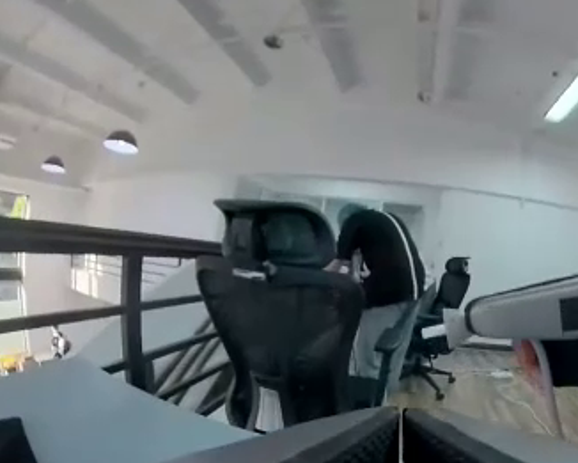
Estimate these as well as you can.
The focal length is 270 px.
By my estimate, the point at (383, 133) is 3.6 meters from the camera.
Given the point at (199, 144) and the point at (454, 187), the farther one from the lens is the point at (199, 144).
The depth at the point at (454, 141) is 3.1 meters.
By my estimate, the point at (350, 123) is 3.8 meters from the camera.
Going straight from the point at (383, 133) to the point at (320, 135) covers 0.9 meters.
The point at (500, 110) sits 2.9 meters from the camera.
By my estimate, the point at (320, 135) is 4.0 meters from the camera.
